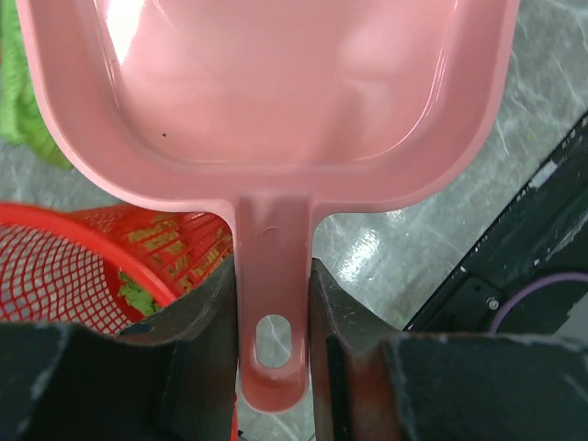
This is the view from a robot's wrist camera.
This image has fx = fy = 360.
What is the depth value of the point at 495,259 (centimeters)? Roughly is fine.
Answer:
37 cm.
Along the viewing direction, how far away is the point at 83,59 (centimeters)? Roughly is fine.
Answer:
Somewhere near 12 cm.
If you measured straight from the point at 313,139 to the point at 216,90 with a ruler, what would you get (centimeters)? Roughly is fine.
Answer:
Straight line: 4 cm.
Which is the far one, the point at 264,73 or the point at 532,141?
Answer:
The point at 532,141 is the more distant one.
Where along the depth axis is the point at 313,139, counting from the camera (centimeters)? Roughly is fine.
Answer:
About 13 cm from the camera.
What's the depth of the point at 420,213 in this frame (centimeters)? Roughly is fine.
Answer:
Depth: 38 cm.
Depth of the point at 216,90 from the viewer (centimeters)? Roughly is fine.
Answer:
Somewhere near 13 cm.
